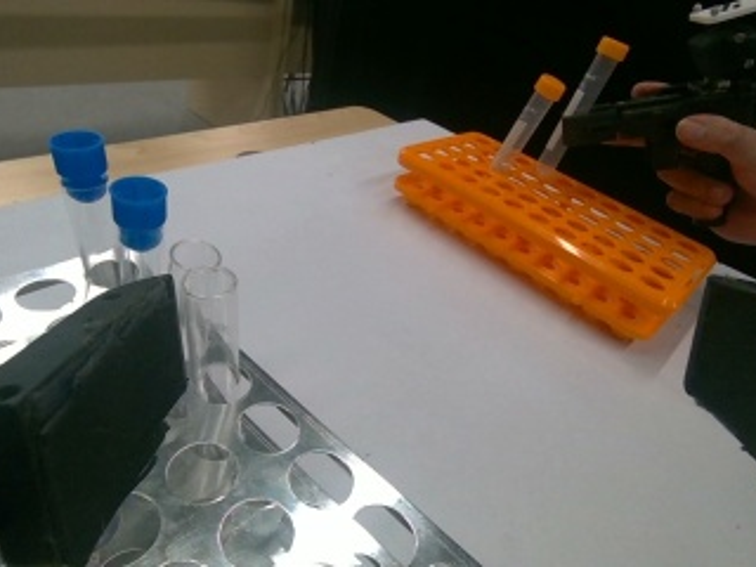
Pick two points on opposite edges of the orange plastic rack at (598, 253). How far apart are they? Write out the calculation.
Actual size ≈ 23.7 cm
Edge pixels: (399, 156), (683, 302)
Apparent size = √((683 − 399)² + (302 − 156)²) = 319 px
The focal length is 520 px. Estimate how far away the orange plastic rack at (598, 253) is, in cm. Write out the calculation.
Distance from the camera = focal length × actual size / apparent size = 520 × 23.7 / 319 = 38.6 cm
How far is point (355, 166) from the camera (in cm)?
50.1
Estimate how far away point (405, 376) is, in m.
0.29
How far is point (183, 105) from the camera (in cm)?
217.9
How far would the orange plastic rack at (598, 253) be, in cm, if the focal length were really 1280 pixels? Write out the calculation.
Distance from the camera = focal length × actual size / apparent size = 1280 × 23.7 / 319 = 95.1 cm
